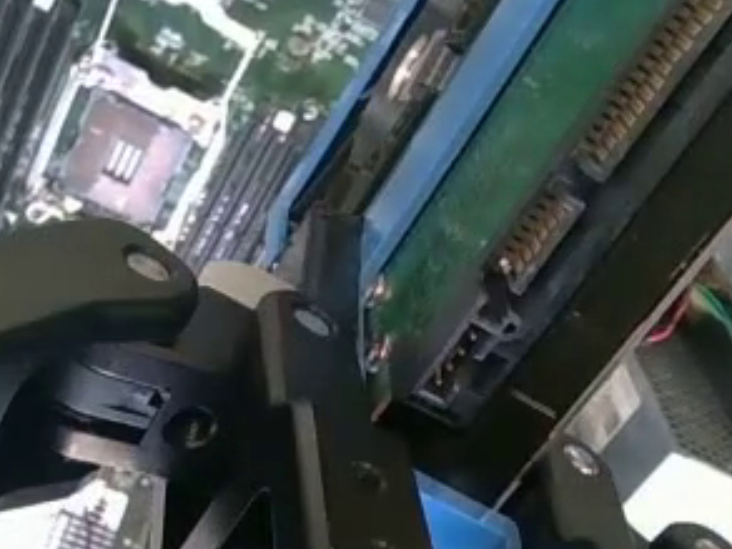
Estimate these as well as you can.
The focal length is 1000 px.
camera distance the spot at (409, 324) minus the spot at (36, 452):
2.3 centimeters
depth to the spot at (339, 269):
13.9 centimeters
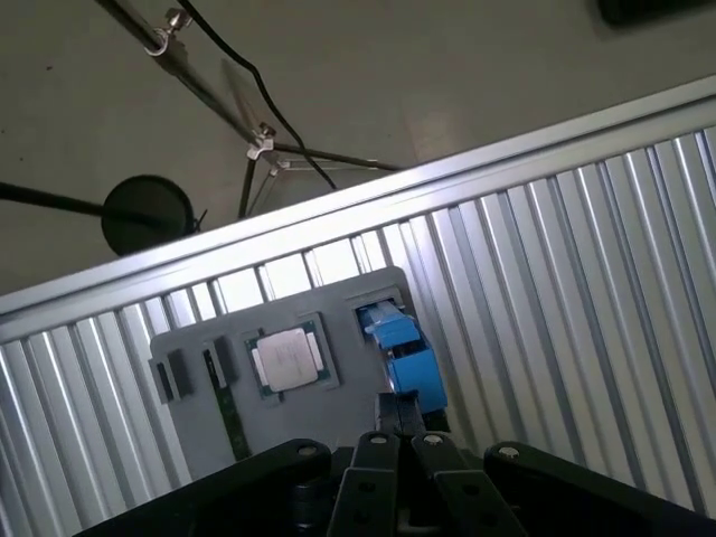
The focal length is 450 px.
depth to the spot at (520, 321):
35.1 centimeters
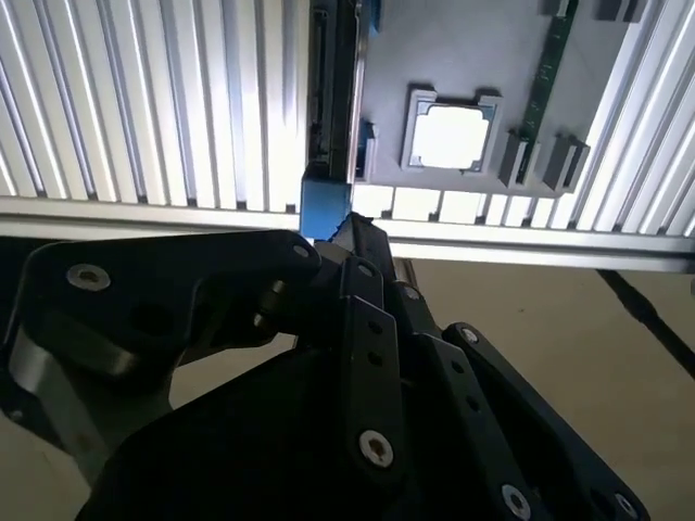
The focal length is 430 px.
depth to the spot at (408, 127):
30.5 centimeters
